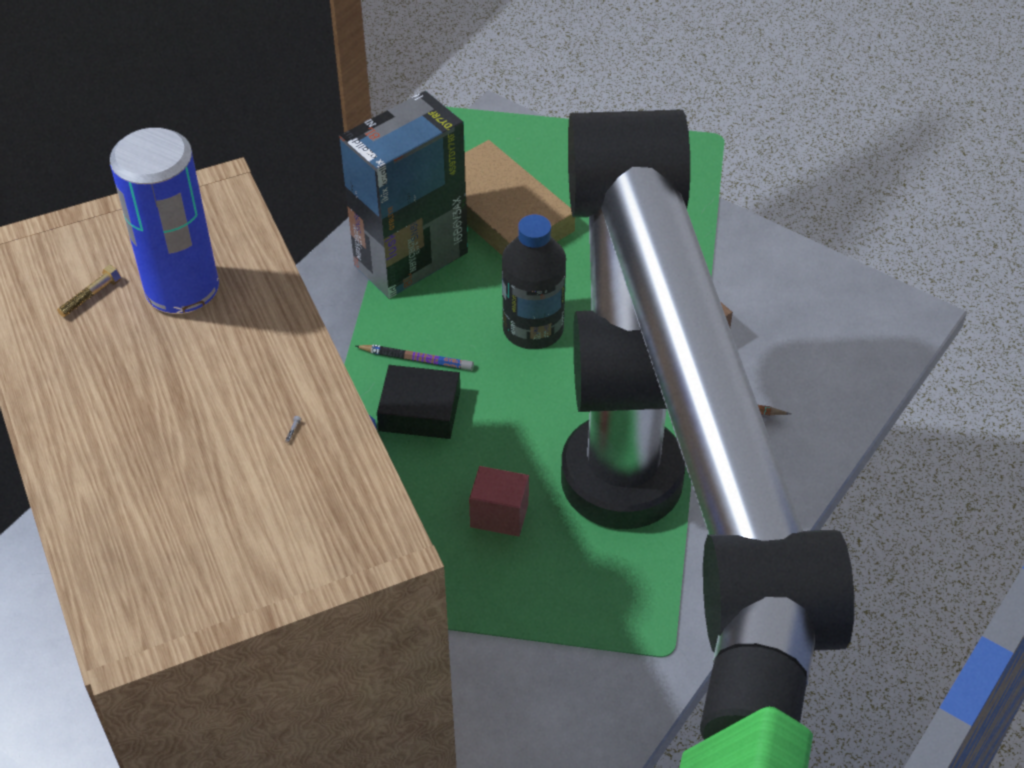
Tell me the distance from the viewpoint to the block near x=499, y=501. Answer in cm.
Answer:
137
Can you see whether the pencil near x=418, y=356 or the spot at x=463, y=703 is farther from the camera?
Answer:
pencil near x=418, y=356
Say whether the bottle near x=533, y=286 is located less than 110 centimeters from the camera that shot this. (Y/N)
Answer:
N
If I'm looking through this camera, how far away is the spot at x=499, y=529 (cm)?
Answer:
140
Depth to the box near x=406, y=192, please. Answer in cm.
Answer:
150
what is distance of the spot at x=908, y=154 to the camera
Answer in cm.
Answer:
290
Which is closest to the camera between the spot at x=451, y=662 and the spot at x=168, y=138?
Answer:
spot at x=168, y=138
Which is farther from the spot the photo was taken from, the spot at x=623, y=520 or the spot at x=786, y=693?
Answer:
spot at x=623, y=520
